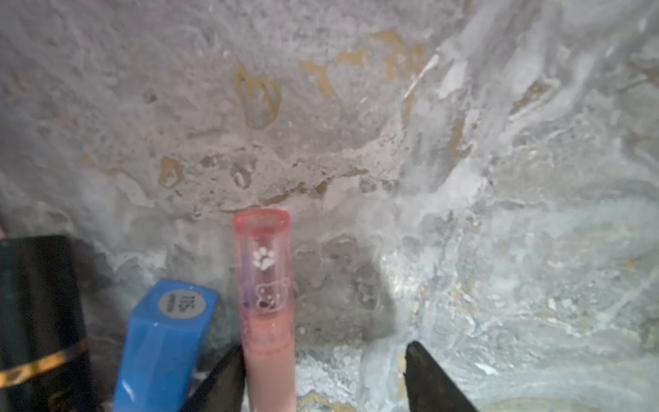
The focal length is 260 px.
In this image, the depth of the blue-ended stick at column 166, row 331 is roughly 6.9 centimeters.
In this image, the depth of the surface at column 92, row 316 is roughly 8.3 centimeters.
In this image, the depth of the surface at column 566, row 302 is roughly 11.0 centimeters.
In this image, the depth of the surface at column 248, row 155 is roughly 7.7 centimeters.
